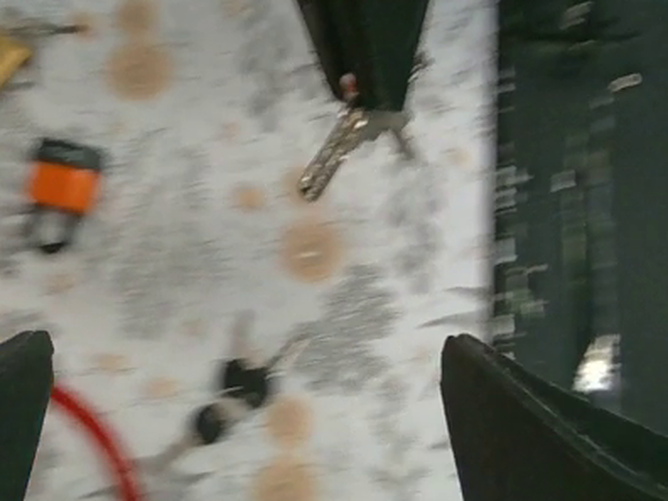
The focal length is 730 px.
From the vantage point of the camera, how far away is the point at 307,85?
0.48 m

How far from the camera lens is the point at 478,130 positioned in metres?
0.48

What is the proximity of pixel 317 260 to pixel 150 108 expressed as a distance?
0.501 ft

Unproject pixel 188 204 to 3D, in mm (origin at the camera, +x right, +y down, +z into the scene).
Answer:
(-96, -30, 464)

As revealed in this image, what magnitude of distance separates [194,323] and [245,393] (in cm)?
5.5

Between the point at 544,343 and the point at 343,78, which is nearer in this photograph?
the point at 343,78

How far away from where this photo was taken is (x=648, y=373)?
17.55 inches

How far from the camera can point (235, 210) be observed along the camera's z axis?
0.46m

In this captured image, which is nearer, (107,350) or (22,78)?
(107,350)

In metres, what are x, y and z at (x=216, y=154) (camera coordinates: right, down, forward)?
(-0.078, -0.063, 0.472)

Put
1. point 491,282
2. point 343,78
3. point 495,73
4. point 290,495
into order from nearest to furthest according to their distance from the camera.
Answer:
point 343,78 < point 290,495 < point 491,282 < point 495,73

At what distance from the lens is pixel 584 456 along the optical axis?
0.09 m

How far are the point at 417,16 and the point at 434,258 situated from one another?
12.49 inches

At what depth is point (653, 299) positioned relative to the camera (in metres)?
0.46

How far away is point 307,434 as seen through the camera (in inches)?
17.08

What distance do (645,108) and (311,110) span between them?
0.21m

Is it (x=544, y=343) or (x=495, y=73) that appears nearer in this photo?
(x=544, y=343)

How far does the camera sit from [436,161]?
475mm

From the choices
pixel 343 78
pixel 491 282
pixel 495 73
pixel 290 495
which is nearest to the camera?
pixel 343 78

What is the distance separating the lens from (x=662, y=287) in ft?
1.50

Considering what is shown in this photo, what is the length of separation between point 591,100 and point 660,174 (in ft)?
0.21

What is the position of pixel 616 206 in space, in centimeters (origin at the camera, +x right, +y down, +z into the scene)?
(17.3, -2.7, 46.9)

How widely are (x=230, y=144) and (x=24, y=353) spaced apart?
14.04 inches
